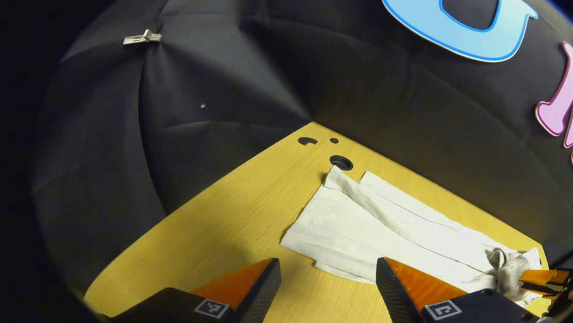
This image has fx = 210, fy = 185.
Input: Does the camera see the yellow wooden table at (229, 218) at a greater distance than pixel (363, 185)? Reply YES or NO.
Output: NO
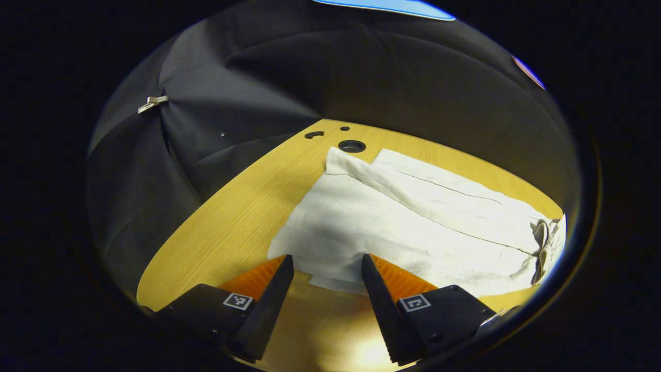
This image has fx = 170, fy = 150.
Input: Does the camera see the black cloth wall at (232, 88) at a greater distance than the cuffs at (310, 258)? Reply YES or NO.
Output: YES
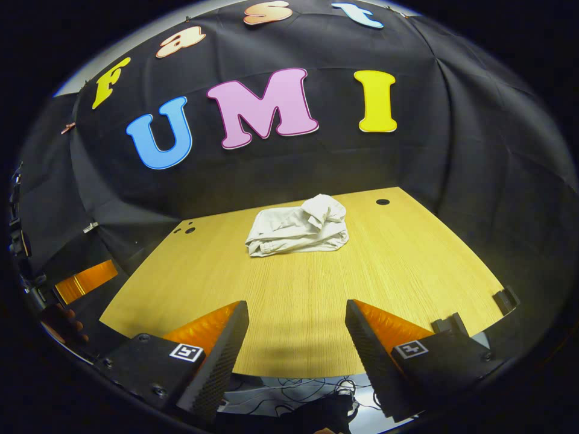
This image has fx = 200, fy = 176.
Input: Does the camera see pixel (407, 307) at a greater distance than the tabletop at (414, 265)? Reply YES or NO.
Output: NO
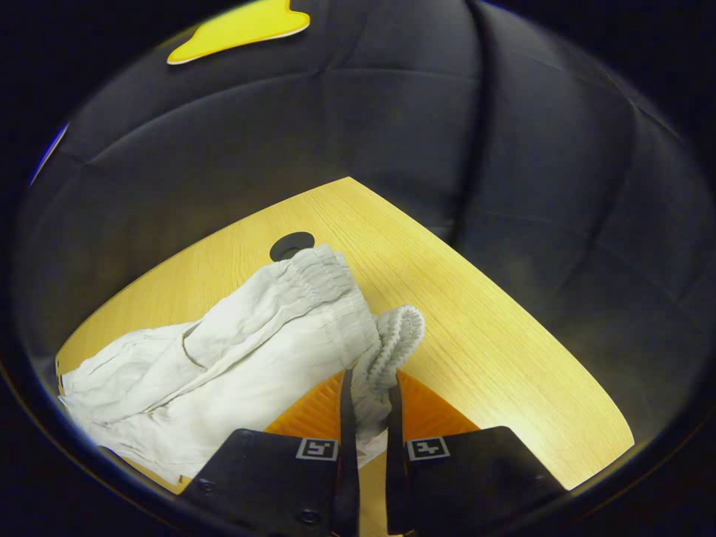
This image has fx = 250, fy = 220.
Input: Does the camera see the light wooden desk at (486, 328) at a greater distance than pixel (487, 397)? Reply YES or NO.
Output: YES
